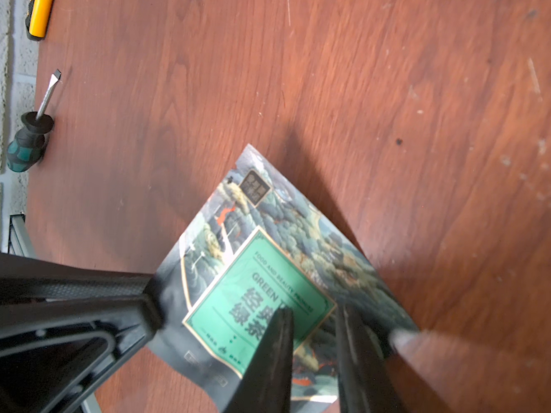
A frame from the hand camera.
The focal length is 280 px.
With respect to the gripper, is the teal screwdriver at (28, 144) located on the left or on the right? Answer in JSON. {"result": "left"}
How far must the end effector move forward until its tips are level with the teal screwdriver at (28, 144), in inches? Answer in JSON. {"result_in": 9.2}
